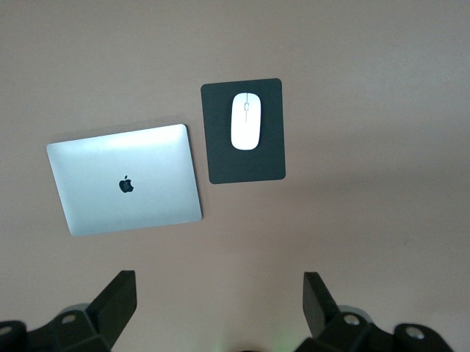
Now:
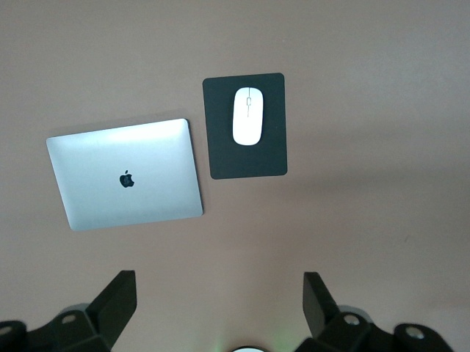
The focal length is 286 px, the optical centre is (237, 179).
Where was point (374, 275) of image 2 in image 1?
[374, 278]
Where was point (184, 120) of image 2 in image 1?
[183, 126]
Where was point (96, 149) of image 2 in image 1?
[96, 154]
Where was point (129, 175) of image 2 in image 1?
[128, 180]
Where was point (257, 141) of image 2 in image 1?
[255, 146]
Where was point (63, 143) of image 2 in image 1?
[63, 149]
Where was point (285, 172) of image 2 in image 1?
[283, 176]
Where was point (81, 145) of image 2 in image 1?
[81, 151]
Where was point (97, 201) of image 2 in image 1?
[97, 206]
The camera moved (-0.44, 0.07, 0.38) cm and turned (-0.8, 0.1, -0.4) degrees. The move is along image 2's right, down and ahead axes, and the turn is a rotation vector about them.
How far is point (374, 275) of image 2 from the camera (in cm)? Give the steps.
In image 1: (374, 278)
Lens distortion: small
Without the rotation = (374, 278) rotated by (0.8, -0.1, 0.4) degrees = (372, 274)
Shift in x = 372 − 374 = -2 px, too small to triangulate
Depth by eye ≈ 66.1 cm
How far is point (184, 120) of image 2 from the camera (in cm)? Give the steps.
In image 1: (183, 126)
Lens distortion: small
Without the rotation = (183, 126) rotated by (0.8, -0.1, 0.4) degrees = (183, 121)
Shift in x = 183 − 184 = -1 px, too small to triangulate
Depth by eye ≈ 57.9 cm
